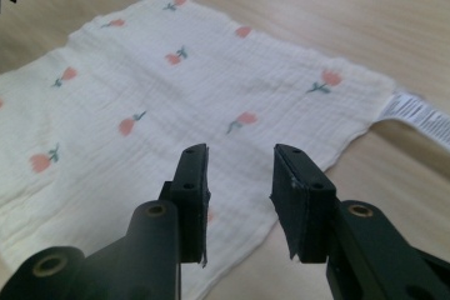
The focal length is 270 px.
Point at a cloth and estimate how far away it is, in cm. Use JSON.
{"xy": [166, 79], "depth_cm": 24.1}
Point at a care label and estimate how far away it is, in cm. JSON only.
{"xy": [408, 109], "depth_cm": 19.3}
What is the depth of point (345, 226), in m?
0.065
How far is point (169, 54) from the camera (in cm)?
25.9
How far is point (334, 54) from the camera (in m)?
0.230
